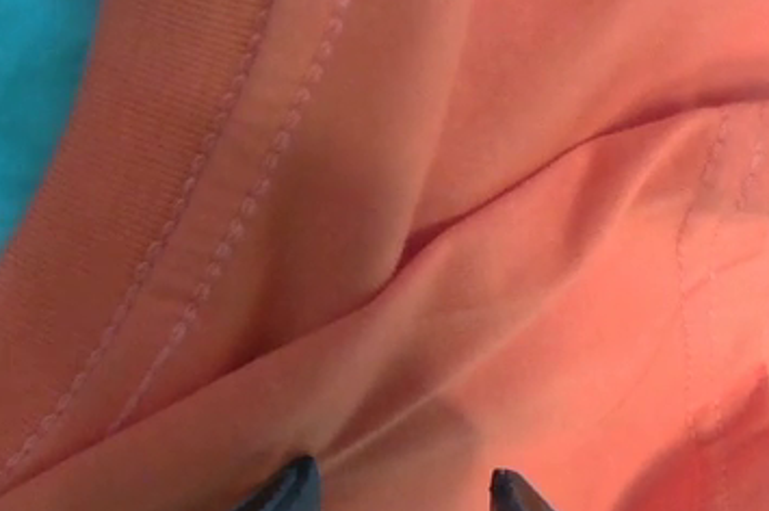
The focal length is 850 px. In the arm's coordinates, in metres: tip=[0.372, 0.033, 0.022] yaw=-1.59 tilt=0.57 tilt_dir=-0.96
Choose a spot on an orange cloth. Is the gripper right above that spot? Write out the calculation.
Orange cloth: at (685, 193)
Going straight down, the gripper lands at: (382, 460)
Gap right in the image ≈ 0.066 m
Gap up in the image ≈ 0.038 m
Image right, in the arm's axes = (cos(yaw), sin(yaw)) = (cos(-1.59), sin(-1.59)) = (-0.019, -1.000)
Image up, in the arm's axes = (-sin(yaw), cos(yaw)) = (1.000, -0.019)
Move = gap right · image right + gap up · image up = 0.066 · (-0.019, -1.000) + 0.038 · (1.000, -0.019) = (0.037, -0.067) m
Goal = tip + move = (0.372, 0.033) + (0.037, -0.067) = (0.409, -0.034) m
Distance to move = √(0.037² + (-0.067)²) = 0.077 m
Lined up (within 0.02 m)? 0.077 ≥ 0.02, so no
